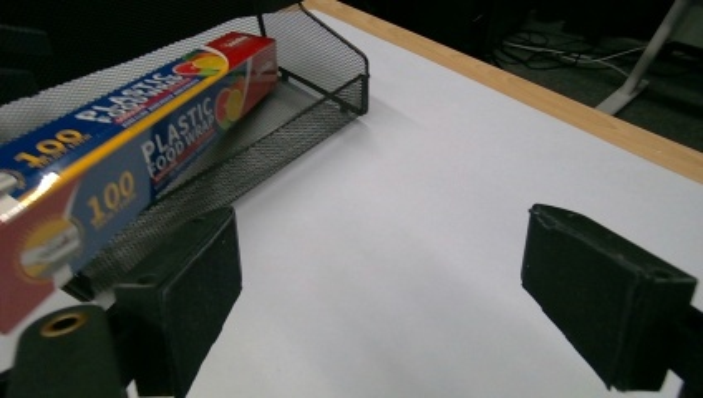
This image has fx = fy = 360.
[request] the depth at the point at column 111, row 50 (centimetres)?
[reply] About 50.0 centimetres.
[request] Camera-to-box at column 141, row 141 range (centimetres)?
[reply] About 23.0 centimetres.
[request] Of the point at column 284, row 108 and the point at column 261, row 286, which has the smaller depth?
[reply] The point at column 261, row 286.
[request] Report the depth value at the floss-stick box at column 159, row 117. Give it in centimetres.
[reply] Not in this picture.
